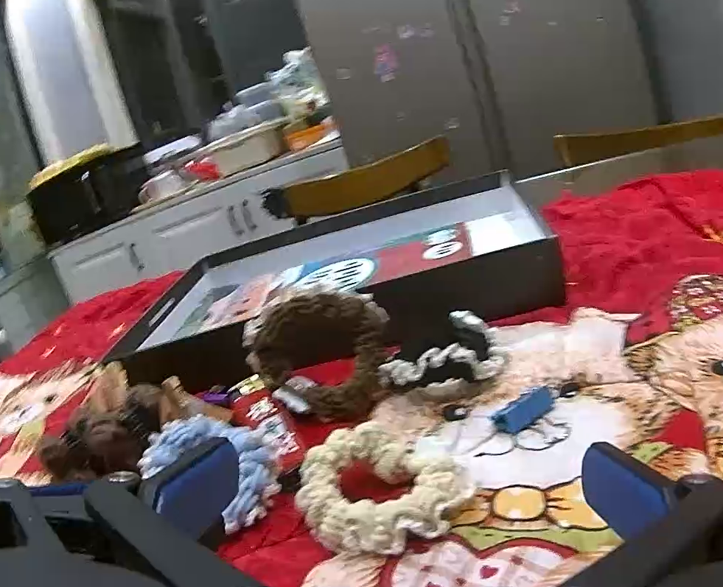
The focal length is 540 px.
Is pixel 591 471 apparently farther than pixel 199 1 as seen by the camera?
No

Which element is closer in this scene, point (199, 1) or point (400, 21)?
point (400, 21)

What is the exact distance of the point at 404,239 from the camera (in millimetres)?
500

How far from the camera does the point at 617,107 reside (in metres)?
1.430

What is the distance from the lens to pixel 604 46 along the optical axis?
1.371m

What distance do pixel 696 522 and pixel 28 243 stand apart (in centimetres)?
270.1

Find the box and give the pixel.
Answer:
(392,279)

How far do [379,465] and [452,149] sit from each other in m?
1.409

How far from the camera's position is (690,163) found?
538 millimetres

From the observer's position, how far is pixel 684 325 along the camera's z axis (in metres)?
0.237

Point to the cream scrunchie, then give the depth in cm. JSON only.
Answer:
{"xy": [385, 485], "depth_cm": 21.6}

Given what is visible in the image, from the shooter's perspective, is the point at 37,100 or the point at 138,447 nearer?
the point at 138,447

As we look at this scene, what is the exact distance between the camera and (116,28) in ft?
7.401

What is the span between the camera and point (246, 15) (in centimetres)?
216.9

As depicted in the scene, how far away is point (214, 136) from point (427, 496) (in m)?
2.004

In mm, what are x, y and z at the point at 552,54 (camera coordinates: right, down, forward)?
(529, -690, 1392)

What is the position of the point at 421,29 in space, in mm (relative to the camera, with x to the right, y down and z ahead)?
(154, -738, 1398)

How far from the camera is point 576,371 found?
0.792 ft

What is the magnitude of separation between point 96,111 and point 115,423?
2.487 metres
